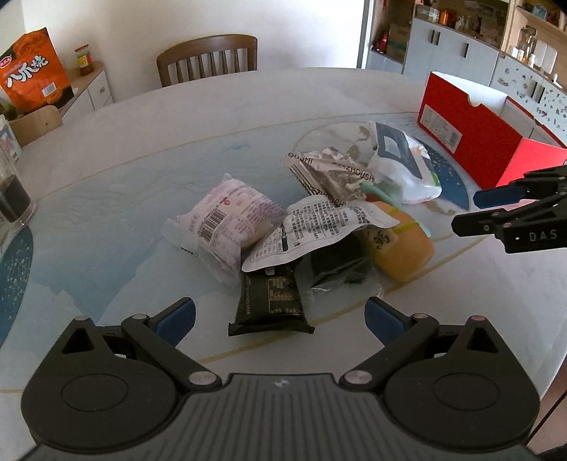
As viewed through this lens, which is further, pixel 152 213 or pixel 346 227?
pixel 152 213

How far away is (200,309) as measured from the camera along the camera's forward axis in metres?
0.195

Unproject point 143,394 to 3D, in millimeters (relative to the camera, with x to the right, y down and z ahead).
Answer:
(-33, 38, 50)

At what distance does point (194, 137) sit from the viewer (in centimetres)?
35.4

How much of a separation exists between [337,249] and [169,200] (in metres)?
0.187

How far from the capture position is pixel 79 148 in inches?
14.25

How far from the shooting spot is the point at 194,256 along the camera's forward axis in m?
0.227

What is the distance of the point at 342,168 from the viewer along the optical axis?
229 millimetres

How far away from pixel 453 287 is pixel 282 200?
191 mm

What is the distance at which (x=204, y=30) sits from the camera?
860 millimetres

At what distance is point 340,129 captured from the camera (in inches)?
14.72

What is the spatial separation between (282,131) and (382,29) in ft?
9.955

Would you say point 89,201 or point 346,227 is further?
point 89,201

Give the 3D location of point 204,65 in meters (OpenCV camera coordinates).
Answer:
(-0.334, -0.757, 0.963)

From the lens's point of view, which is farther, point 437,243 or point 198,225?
point 437,243

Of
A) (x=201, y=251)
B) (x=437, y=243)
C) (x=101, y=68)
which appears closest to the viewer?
(x=201, y=251)

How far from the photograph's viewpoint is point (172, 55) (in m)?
0.812

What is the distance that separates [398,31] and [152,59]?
2433mm

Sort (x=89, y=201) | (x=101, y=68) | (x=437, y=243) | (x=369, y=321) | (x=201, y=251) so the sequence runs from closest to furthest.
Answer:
1. (x=369, y=321)
2. (x=201, y=251)
3. (x=437, y=243)
4. (x=89, y=201)
5. (x=101, y=68)

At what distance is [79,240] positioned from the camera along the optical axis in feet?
0.770

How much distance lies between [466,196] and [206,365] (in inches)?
13.94

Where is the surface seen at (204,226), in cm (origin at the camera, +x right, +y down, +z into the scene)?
(-5.7, -0.9, 19.4)

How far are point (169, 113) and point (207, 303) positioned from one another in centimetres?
37.8
